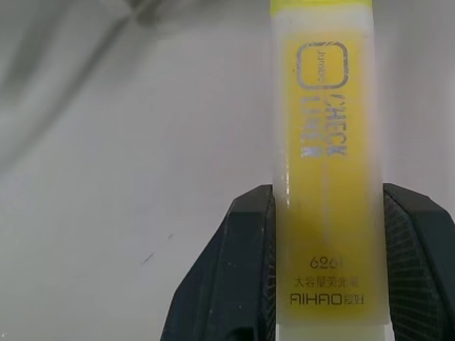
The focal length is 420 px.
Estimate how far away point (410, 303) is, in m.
0.071
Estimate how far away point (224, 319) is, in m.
0.060
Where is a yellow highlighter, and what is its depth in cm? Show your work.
Position in the image: (322, 116)
Edges: (277, 131), (374, 128)
Size in pixels = √((374 − 277)² + (131 − 128)²) = 97 px
Real size ≈ 2.1 cm
Distance = focal length × real size ÷ size in pixels = 420 × 2.1 ÷ 97 = 9.1 cm
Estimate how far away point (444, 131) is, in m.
0.171
